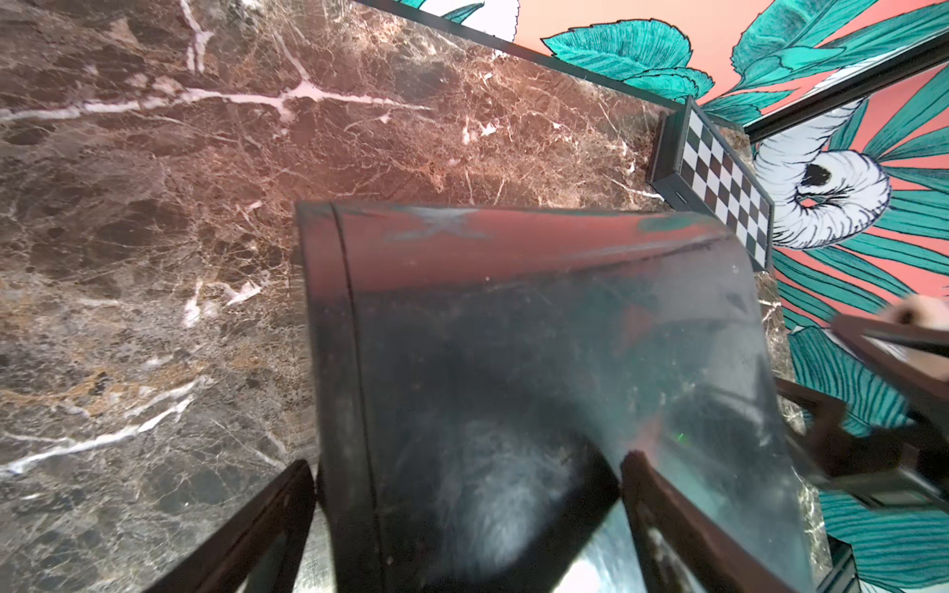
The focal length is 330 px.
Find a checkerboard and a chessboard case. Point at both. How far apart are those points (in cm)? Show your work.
Checkerboard: pixel (700, 176), depth ≈ 43.9 cm
Chessboard case: pixel (667, 180), depth ≈ 42.7 cm
Difference across the image ≈ 5.2 cm
Depth difference = 43.9 - 42.7 = 1.2 cm
Total distance = √(difference across the image² + depth difference²) = √(5.2² + 1.2²) = 5.3 cm
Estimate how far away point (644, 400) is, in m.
0.109
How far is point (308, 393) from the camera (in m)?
0.227
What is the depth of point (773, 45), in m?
0.464
